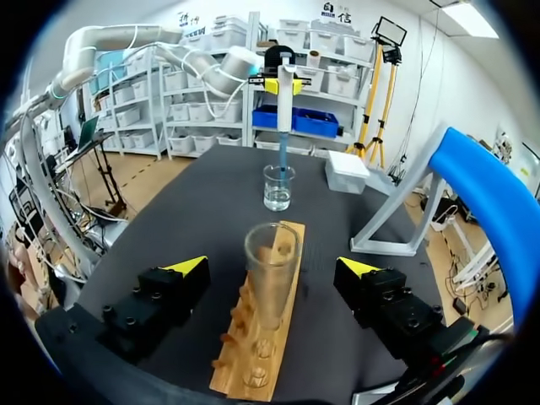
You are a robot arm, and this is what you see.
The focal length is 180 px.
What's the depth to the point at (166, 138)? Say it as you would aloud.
One thousand nine hundred ninety-one millimetres
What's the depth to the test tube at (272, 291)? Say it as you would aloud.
Seventy-five millimetres
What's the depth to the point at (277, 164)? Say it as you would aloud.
Five hundred sixty-two millimetres
